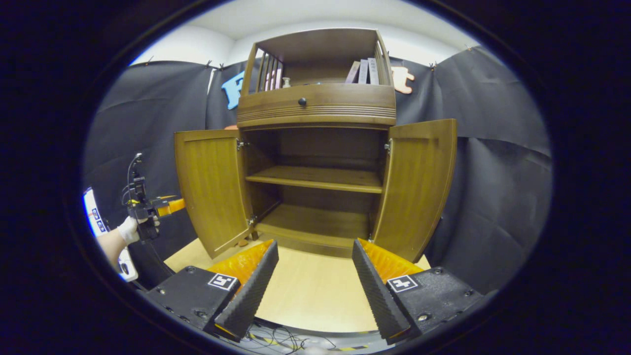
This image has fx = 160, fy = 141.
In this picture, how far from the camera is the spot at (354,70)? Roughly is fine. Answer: 56 cm
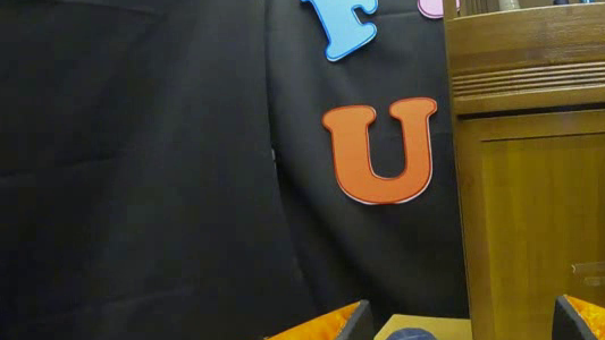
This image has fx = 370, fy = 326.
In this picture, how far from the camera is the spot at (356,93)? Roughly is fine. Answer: 92 cm
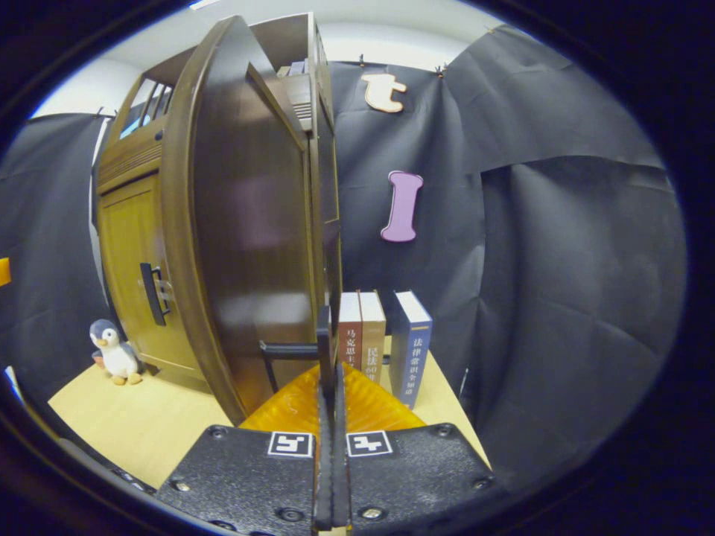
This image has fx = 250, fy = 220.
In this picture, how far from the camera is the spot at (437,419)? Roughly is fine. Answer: 39 cm
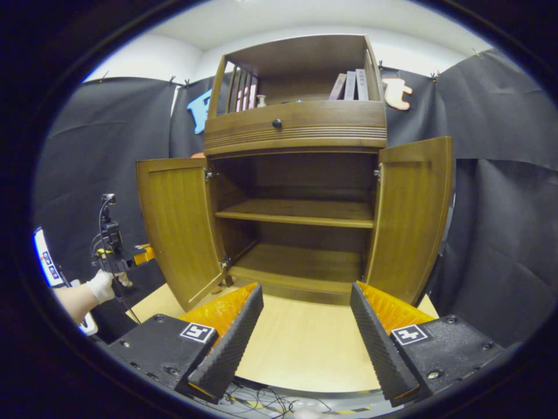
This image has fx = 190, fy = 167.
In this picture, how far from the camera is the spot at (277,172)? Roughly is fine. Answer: 88 cm
